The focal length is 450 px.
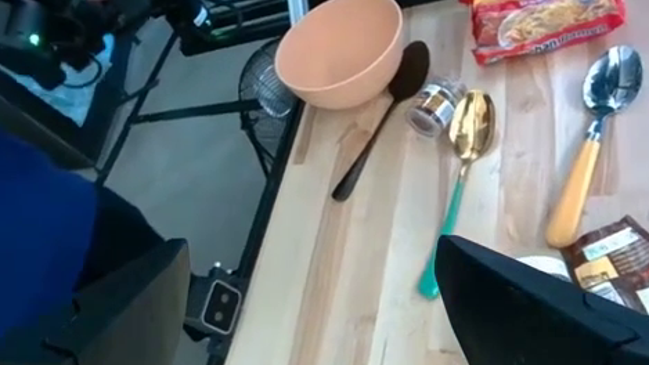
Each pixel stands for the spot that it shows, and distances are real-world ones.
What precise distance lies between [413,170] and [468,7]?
0.233m

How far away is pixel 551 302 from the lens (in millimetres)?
74

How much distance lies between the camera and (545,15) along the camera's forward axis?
0.453m

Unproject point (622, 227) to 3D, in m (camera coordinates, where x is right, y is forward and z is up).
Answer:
(0.201, 0.325, -0.031)

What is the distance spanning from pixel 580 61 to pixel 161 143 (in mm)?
1992

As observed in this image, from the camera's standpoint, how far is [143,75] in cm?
261.0

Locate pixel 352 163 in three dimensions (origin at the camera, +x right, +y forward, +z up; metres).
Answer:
(0.028, 0.491, 0.020)

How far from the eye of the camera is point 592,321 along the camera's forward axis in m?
0.069

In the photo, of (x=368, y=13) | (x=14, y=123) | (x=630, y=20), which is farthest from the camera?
(x=14, y=123)

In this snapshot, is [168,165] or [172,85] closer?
[168,165]

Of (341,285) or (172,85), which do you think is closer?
(341,285)

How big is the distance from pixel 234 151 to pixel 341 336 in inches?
61.69

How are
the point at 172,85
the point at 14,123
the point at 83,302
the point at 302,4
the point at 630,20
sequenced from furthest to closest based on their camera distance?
the point at 172,85
the point at 14,123
the point at 302,4
the point at 630,20
the point at 83,302

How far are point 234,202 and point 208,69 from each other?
95.0 centimetres

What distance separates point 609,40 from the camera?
0.450 metres

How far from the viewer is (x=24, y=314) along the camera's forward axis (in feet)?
1.447

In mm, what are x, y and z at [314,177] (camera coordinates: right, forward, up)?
(-12, 506, 5)

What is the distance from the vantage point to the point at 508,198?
40.5 centimetres

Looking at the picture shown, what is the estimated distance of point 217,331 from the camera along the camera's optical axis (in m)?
0.415

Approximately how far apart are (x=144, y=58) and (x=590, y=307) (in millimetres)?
2994

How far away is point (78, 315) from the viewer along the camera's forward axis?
6.4 centimetres

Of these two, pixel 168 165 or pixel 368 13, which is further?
pixel 168 165

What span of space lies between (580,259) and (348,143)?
0.845 ft
